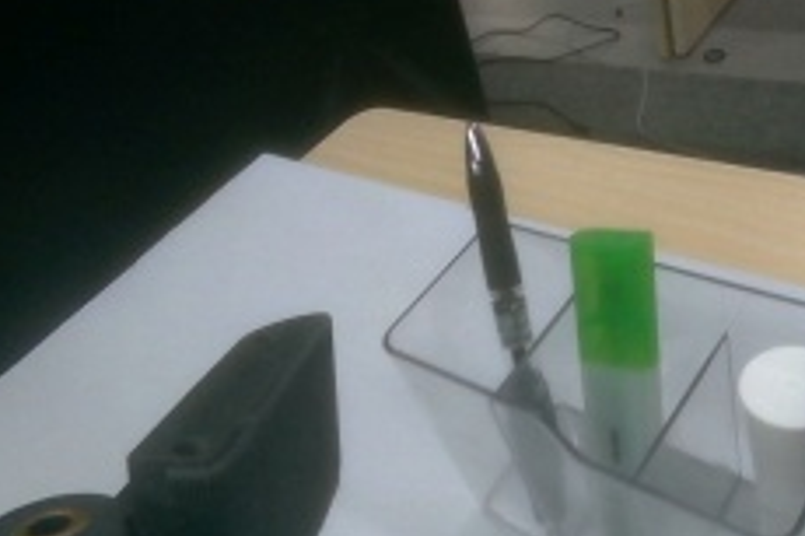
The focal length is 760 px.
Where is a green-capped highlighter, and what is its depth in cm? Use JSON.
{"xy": [607, 250], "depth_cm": 21.9}
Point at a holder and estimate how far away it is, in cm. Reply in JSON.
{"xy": [663, 523], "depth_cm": 20.0}
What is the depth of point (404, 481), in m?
0.322
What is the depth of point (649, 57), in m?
1.781
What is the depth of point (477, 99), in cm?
151.5
